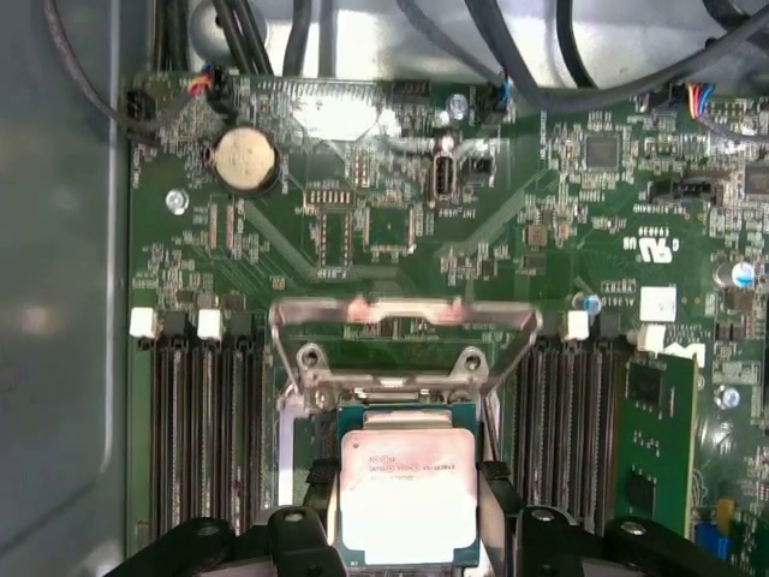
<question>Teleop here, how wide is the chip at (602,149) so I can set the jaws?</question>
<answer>Approximately 11 mm</answer>
